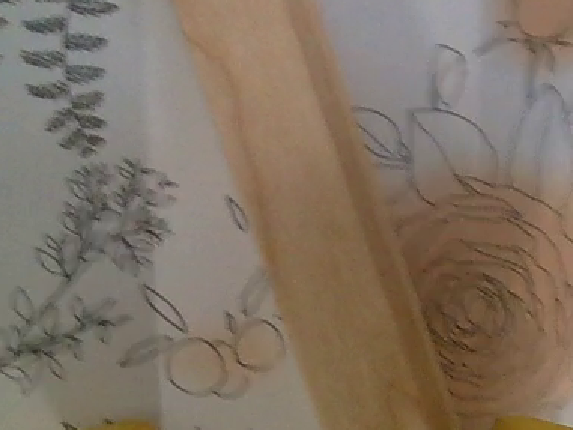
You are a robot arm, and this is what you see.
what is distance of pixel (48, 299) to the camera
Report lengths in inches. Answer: The camera sees pixel (48, 299) at a depth of 4 in.
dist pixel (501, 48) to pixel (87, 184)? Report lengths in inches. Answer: A string stretched from pixel (501, 48) to pixel (87, 184) would measure 3 in.
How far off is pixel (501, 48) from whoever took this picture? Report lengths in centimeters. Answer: The range from the camera to pixel (501, 48) is 10 cm.
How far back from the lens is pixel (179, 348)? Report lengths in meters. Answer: From where the picture was taken, pixel (179, 348) is about 0.09 m away.
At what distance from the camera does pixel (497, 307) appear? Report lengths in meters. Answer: In camera coordinates, pixel (497, 307) has a depth of 0.10 m.
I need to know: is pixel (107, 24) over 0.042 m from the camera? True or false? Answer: true
